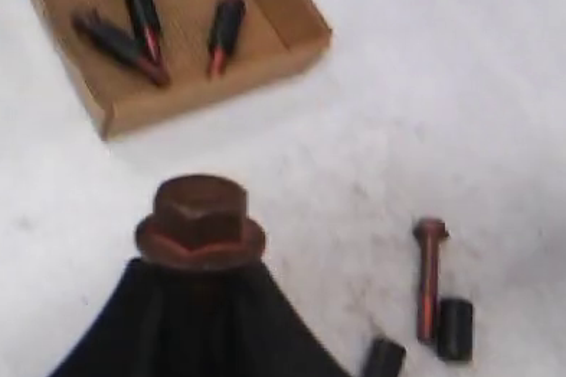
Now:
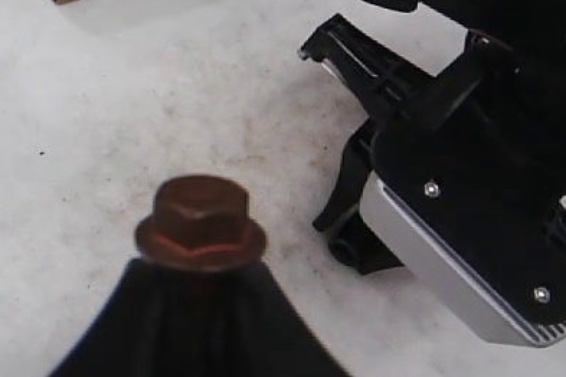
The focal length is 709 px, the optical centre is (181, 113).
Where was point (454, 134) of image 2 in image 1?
moved
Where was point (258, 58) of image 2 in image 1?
[299, 196]
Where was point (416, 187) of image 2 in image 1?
moved
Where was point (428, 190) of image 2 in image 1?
moved
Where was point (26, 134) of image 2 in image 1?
[71, 282]
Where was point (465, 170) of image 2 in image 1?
moved
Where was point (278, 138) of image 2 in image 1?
[318, 284]
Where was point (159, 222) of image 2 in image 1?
on the gripper
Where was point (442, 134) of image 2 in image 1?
moved
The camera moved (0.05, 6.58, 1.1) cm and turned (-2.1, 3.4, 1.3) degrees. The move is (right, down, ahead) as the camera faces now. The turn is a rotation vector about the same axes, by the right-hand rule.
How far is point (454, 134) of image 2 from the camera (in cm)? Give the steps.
In image 1: it moved, so can't triangulate
Estimated depth: about 24.0 cm
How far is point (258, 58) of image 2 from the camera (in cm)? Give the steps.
In image 1: (299, 196)
Lens distortion: small
Without the rotation = (299, 196) rotated by (2.1, -3.4, -1.3) degrees = (257, 167)
Shift in y = 167 - 58 = 109 px
Pixels from centre = 167 - 113 = 54 px
Depth = (focal length * move down - pixels from centre * move ahead) / shift = (709 * 6.58 - 54 * 1.1) / 109 = (4665.22 - 59.4) / 109 = 4605.82 / 109 = 42.3 cm
